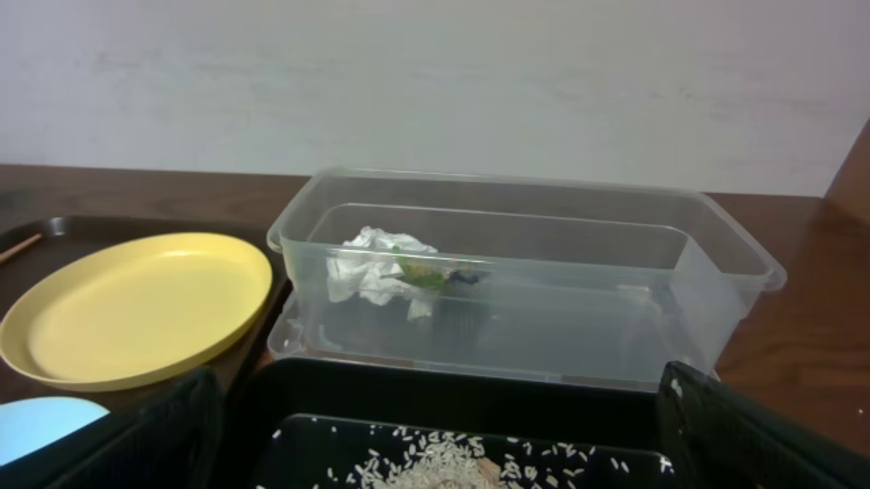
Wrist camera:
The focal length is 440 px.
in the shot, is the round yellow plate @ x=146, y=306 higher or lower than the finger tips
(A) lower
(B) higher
B
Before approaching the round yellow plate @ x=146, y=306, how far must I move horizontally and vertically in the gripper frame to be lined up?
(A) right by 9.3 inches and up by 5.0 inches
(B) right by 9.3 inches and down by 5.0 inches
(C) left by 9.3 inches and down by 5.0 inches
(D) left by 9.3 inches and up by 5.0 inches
C
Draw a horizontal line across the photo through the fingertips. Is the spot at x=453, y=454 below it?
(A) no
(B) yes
B
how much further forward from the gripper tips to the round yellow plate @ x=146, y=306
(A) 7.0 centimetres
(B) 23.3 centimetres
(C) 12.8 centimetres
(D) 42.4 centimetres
B
